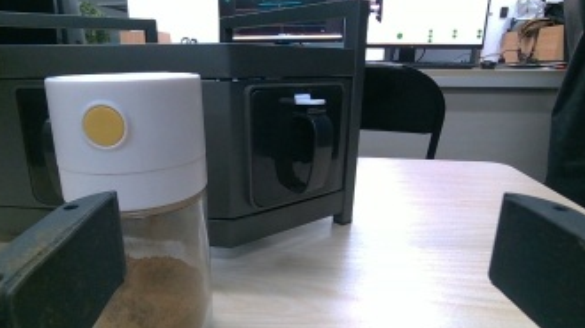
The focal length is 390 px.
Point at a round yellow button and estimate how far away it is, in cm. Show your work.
Location: (103, 119)
Edge pixels: (104, 105), (104, 146)
Size in pixels = 146 − 105 = 41 px
Physical size ≈ 1.7 cm
Depth = focal length × physical size ÷ size in pixels = 390 × 1.7 ÷ 41 = 16.2 cm
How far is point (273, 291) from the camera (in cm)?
27.3
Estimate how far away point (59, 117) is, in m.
0.167
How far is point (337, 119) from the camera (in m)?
0.335
